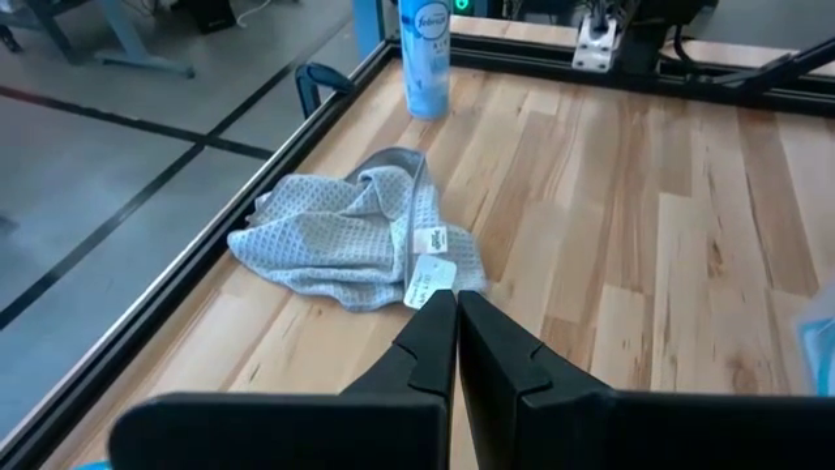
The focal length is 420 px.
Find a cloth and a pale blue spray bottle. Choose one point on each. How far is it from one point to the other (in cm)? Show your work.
Cloth: pixel (322, 242), depth ≈ 40.0 cm
Pale blue spray bottle: pixel (431, 41), depth ≈ 49.4 cm
Difference in the image plane ≈ 25.7 cm
Depth difference = 49.4 - 40.0 = 9.4 cm
Distance = √(difference in the image plane² + depth difference²) = √(25.7² + 9.4²) = 27.4 cm
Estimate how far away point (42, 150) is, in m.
2.10
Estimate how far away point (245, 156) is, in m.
1.98
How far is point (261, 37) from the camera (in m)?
2.86
